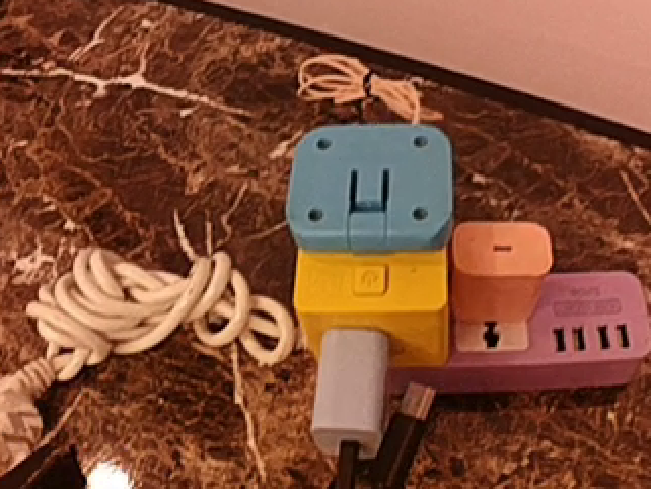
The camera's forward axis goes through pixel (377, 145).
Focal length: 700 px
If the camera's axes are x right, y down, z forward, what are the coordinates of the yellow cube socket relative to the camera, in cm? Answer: [-0.2, 5.9, 25.8]
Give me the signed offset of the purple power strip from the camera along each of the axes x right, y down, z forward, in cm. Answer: [8.9, 9.2, 30.5]
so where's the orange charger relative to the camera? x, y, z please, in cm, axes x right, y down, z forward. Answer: [5.2, 5.1, 28.7]
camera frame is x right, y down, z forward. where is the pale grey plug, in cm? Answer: [-0.9, 9.1, 24.9]
